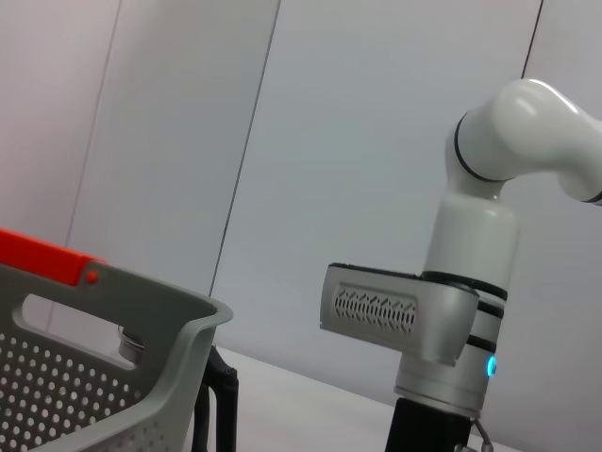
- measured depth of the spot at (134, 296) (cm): 38
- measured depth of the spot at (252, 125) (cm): 89
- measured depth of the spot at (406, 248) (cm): 86
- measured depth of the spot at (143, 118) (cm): 63
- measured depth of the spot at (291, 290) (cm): 90
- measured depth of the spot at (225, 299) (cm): 92
